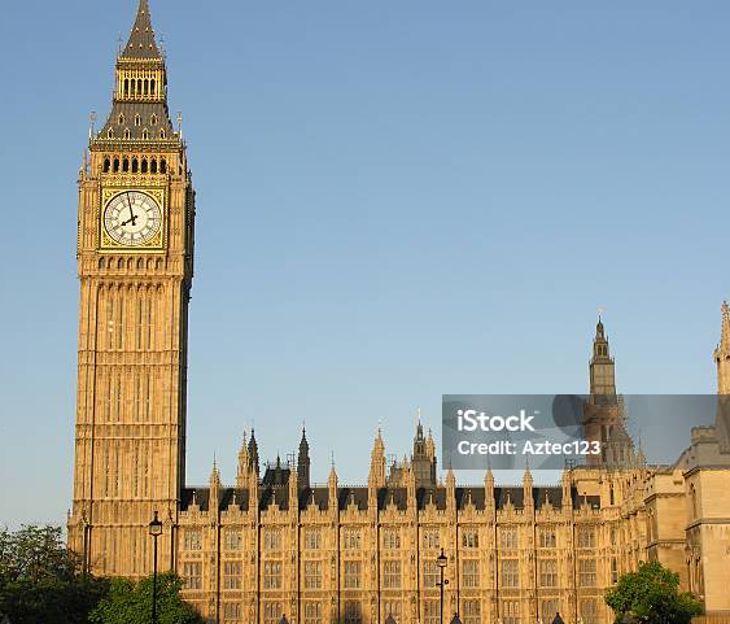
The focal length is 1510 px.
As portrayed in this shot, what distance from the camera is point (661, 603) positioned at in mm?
76568

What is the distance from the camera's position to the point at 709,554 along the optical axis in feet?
260

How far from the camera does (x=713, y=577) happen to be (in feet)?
259

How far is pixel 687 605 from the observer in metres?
76.0

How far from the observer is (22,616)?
76127 millimetres

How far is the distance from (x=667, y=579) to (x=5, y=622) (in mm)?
35140

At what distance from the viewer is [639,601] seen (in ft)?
257

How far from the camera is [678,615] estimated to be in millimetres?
75189

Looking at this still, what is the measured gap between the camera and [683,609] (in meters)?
75.8

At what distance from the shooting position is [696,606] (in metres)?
76.7

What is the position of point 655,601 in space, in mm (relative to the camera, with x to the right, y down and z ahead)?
(14750, 14682, 76694)

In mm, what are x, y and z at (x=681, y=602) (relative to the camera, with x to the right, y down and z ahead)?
(15962, 14652, 76190)

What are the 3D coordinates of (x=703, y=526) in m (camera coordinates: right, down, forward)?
(17.82, 11.26, 79.51)
